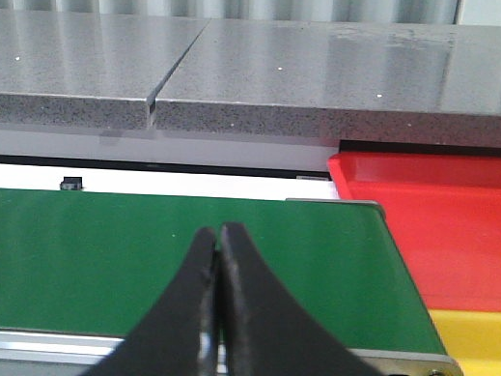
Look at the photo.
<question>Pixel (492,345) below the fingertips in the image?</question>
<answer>yes</answer>
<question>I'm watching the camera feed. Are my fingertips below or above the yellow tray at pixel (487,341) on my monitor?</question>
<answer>above</answer>
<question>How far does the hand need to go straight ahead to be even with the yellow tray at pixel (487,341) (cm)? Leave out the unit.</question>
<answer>15.8</answer>
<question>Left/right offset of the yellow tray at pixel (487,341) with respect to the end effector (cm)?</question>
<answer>right: 18.0</answer>
